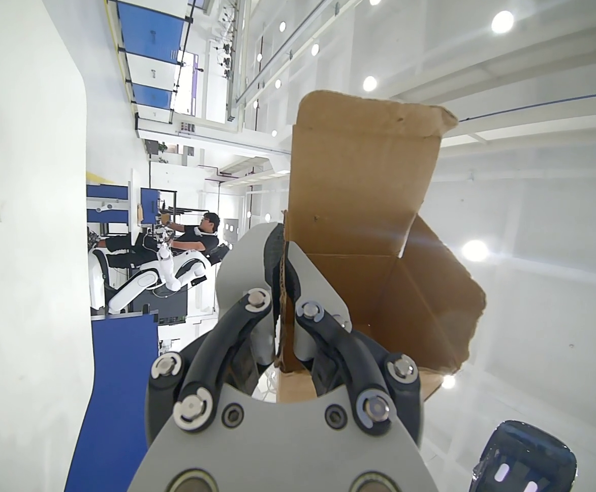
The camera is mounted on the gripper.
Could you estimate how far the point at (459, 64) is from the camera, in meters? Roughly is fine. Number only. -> 3.9
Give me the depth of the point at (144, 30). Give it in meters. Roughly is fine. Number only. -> 3.3
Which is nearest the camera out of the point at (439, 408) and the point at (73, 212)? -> point at (73, 212)
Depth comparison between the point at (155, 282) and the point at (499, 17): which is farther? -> point at (499, 17)
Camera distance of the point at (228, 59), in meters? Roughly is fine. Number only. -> 6.2
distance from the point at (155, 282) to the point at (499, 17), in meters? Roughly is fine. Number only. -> 5.6
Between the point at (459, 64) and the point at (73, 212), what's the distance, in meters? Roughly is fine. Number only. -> 5.5
